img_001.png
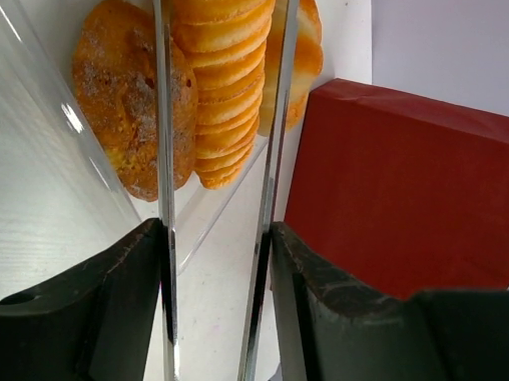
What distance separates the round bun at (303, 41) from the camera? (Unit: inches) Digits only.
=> 9.7
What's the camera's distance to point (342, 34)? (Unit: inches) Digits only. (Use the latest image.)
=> 20.5
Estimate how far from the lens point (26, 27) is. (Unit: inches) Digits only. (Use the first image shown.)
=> 5.4
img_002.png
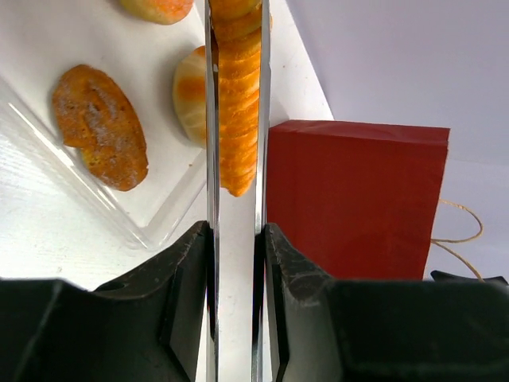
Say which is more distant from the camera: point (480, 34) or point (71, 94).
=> point (480, 34)
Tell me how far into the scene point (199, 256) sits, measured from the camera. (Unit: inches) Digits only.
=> 4.2
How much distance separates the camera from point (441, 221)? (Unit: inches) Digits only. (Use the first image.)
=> 17.5
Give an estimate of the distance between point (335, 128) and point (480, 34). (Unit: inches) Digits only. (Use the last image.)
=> 10.5
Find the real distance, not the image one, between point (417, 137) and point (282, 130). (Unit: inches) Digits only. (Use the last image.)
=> 7.7
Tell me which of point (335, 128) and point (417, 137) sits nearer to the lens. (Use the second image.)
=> point (417, 137)
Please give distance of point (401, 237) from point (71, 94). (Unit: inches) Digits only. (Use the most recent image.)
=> 17.0
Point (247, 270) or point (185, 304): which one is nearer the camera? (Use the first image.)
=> point (185, 304)
